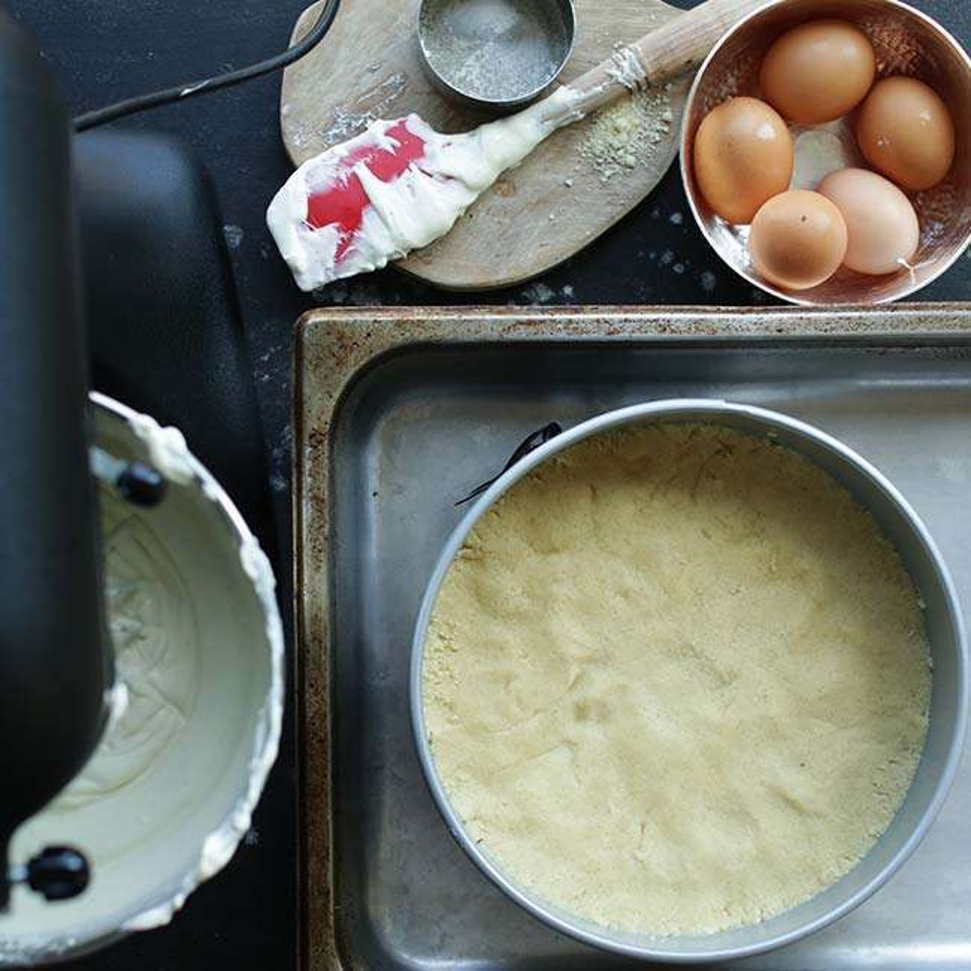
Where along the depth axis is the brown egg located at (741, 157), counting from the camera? 879 millimeters
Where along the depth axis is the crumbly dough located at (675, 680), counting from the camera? 805 millimeters
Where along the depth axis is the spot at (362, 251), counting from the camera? 897 millimeters
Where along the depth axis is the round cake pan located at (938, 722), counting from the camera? 802 millimeters
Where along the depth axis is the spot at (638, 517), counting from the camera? 811 millimeters
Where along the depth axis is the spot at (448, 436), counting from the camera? 848 millimeters
